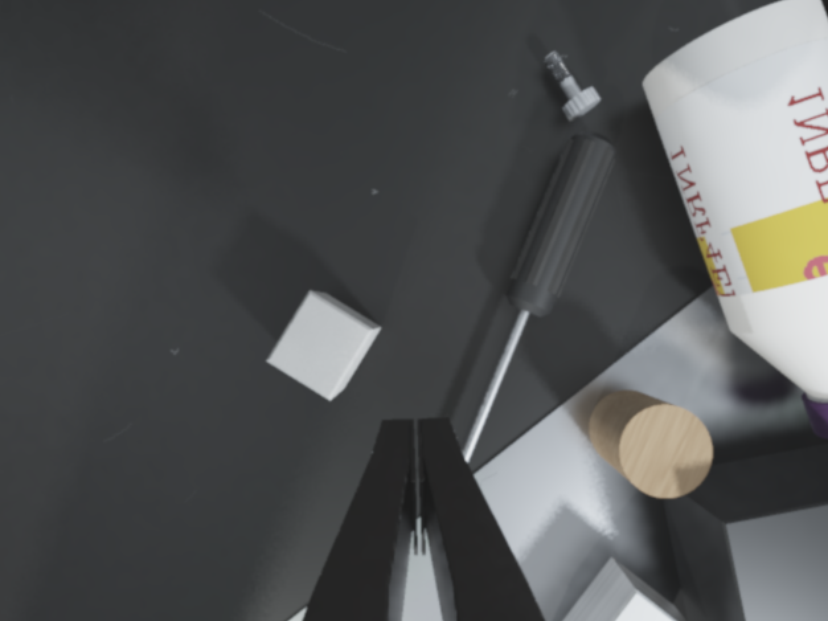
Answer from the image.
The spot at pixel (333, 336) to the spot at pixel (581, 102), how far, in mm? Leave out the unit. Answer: 134
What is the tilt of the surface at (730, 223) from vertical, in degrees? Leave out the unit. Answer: 25
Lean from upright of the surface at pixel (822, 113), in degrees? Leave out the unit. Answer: 86
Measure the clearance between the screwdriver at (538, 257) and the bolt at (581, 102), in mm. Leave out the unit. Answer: 8
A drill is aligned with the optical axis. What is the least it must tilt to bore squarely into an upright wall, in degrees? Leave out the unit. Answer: 88
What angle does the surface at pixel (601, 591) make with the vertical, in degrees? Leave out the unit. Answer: 0
